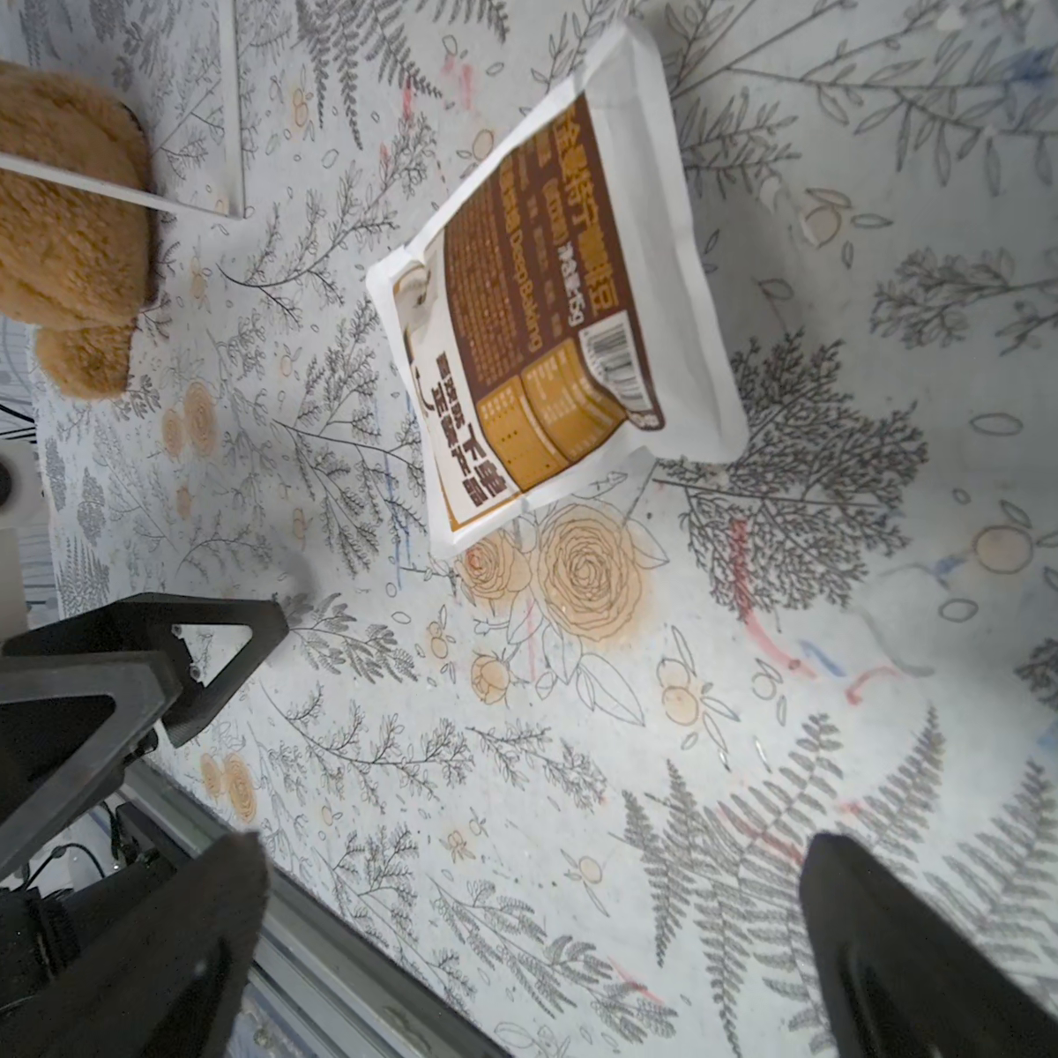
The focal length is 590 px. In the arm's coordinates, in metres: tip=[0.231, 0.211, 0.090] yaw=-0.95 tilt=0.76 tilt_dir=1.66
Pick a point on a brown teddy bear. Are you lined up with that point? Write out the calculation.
Brown teddy bear: pixel (39, 248)
Where the gripper would land if lowered vertically: (726, 710)
Error right in the picture ≈ -0.317 m
Error up in the picture ≈ 0.154 m
Picture right, in the arm's axes = (cos(yaw), sin(yaw)) = (cos(-0.95), sin(-0.95)) = (0.582, -0.813)
Picture up, in the arm's axes = (-sin(yaw), cos(yaw)) = (0.813, 0.582)
Move = error right · picture right + error up · picture up = -0.317 · (0.582, -0.813) + 0.154 · (0.813, 0.582) = (-0.059, 0.347) m
New position = tip + move = (0.231, 0.211) + (-0.059, 0.347) = (0.172, 0.558) m
Distance to move = √((-0.059)² + 0.347²) = 0.352 m
Lined up (within 0.02 m)? 0.352 ≥ 0.02, so no
